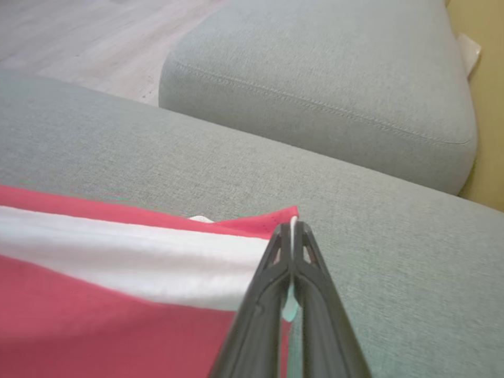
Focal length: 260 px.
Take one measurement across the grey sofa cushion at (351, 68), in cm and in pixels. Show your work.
Physical size ≈ 52.2 cm
Opposite edges: (201, 23), (471, 104)
Size in pixels = √((471 − 201)² + (104 − 23)²) = 282 px
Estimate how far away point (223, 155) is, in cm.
25.2
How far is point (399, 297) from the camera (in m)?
0.18
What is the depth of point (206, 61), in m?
0.42
